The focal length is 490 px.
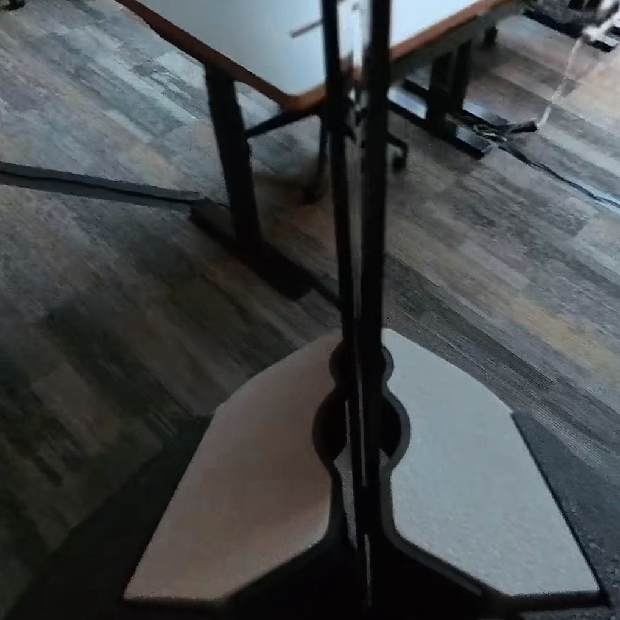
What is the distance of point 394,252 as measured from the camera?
5.807ft

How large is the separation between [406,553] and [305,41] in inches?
48.39

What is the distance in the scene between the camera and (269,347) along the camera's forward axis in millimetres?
1538

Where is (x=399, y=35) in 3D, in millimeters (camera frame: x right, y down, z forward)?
(204, -589, 1149)

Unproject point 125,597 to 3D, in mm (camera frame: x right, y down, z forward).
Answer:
(-24, 38, 63)

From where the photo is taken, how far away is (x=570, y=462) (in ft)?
0.253

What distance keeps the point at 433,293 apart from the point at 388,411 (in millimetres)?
1609

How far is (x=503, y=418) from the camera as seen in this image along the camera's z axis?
0.089 meters

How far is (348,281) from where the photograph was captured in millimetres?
111

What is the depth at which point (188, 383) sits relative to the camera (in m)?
1.471

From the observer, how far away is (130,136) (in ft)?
7.234

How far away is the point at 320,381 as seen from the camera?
0.104 m

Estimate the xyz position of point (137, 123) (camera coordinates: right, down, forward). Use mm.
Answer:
(-701, -746, 2257)

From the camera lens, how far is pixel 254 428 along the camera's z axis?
92 mm
